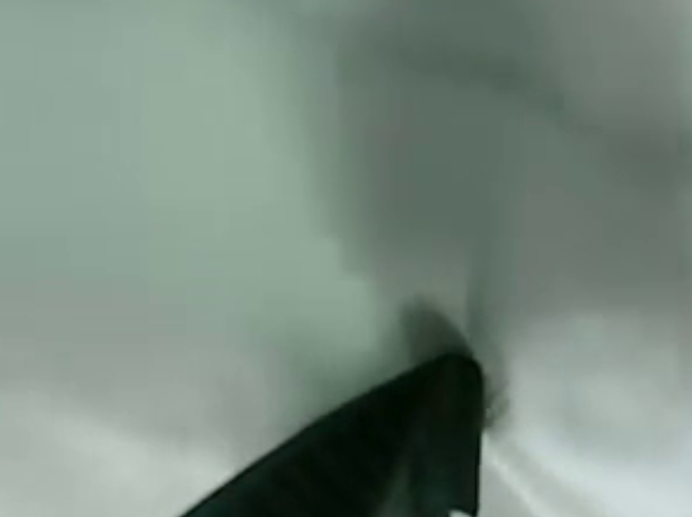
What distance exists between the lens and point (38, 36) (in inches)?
4.66

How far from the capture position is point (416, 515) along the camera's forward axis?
122mm

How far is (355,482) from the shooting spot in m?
0.110

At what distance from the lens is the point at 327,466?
4.43 inches

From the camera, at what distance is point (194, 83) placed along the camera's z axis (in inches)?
4.62

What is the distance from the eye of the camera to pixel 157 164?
12.3 cm

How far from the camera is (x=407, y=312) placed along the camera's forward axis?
0.130 metres

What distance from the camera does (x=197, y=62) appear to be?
0.381 feet
